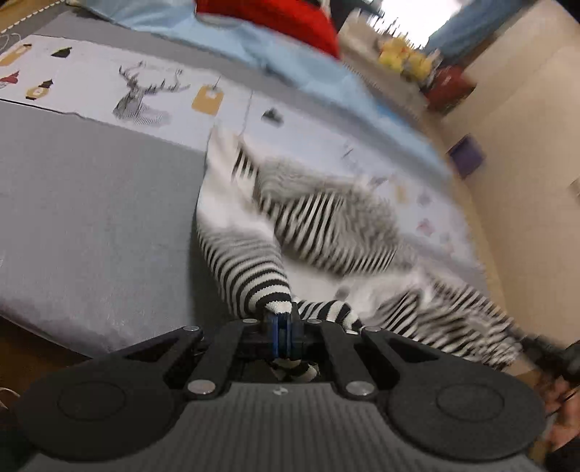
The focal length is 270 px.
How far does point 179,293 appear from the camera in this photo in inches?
12.88

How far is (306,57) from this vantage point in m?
0.751

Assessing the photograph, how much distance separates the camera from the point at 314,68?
77.5 centimetres

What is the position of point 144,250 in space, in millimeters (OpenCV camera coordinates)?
(-185, 10, 326)

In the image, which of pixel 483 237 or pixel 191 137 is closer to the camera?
pixel 191 137

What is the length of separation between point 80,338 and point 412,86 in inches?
72.15

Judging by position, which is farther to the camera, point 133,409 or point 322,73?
point 322,73

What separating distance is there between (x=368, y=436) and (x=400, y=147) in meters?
1.145

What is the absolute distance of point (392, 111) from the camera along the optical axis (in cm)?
119.1

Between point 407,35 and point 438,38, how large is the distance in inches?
12.28

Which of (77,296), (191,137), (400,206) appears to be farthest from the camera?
(400,206)

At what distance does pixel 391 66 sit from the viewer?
3.943 feet

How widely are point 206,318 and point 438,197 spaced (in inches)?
40.59

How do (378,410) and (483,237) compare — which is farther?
(483,237)

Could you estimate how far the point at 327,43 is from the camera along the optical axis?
738 millimetres

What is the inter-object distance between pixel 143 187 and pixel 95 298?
0.595ft

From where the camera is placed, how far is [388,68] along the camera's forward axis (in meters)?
1.208

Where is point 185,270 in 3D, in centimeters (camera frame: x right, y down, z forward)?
(-13.1, 3.6, 34.6)

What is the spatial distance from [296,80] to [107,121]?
62.6 centimetres

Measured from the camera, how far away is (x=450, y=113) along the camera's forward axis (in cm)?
136.0

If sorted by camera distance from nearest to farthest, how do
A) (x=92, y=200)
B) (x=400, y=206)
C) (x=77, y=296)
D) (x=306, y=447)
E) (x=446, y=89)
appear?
(x=306, y=447), (x=77, y=296), (x=92, y=200), (x=400, y=206), (x=446, y=89)

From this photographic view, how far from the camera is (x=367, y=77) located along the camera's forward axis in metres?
1.270

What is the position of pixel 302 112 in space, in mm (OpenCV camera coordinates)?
(55, -376, 710)
